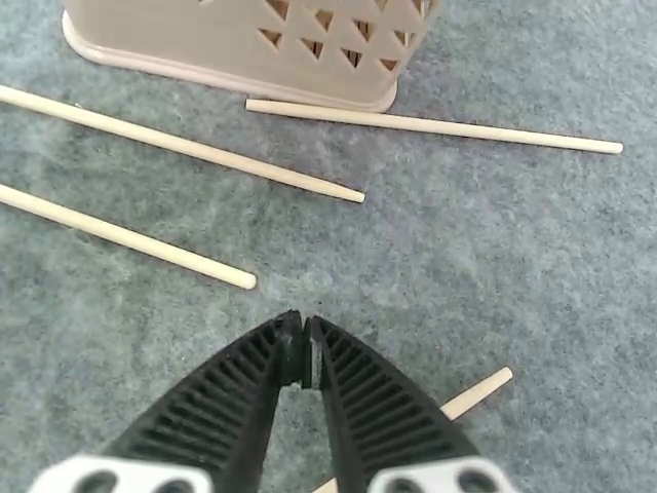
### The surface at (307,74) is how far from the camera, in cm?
Estimated at 18.6 centimeters.

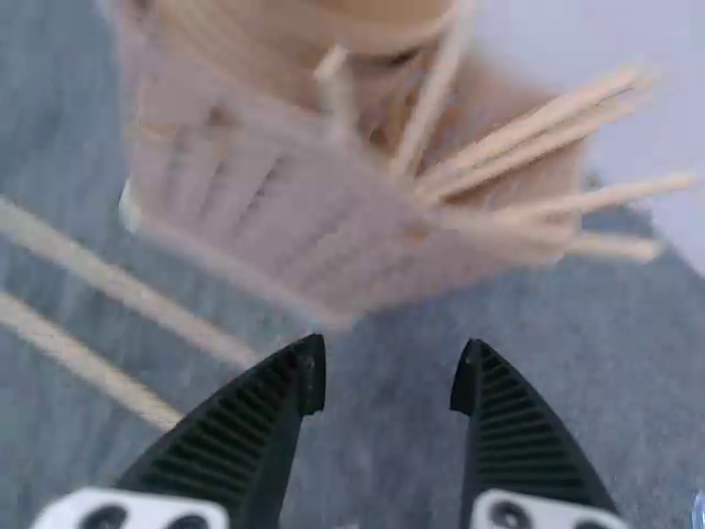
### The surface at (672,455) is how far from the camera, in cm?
Estimated at 35.5 centimeters.

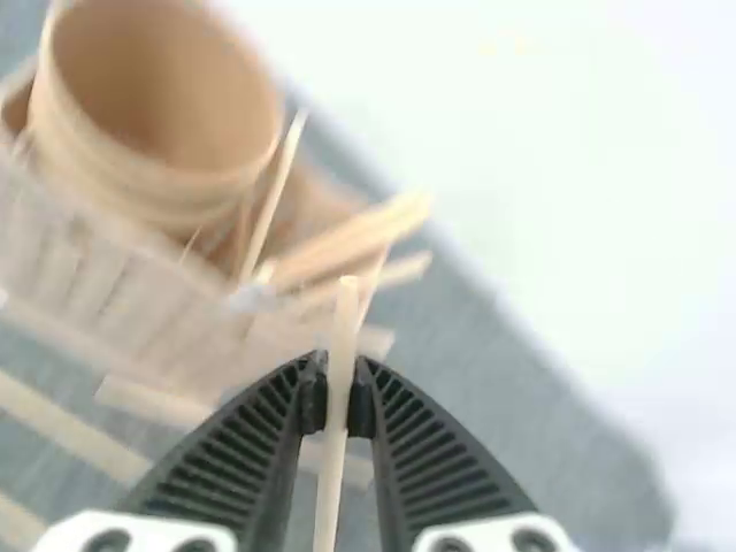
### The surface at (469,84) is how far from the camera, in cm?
Estimated at 40.7 centimeters.

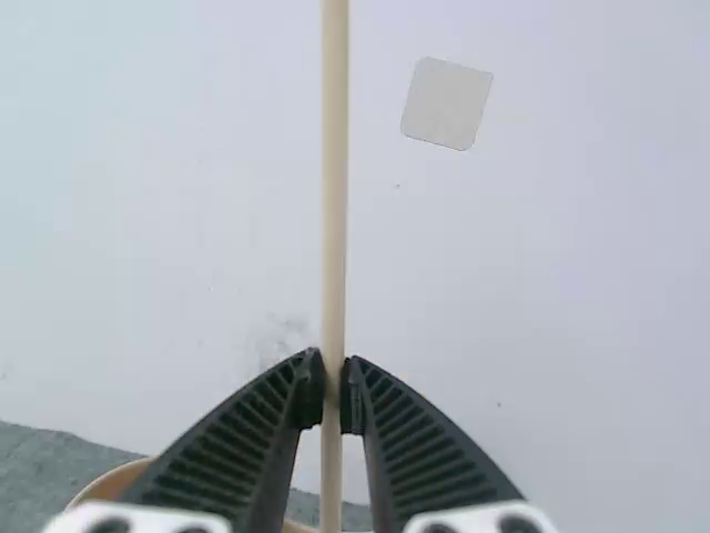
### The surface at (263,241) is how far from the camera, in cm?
Estimated at 41.8 centimeters.

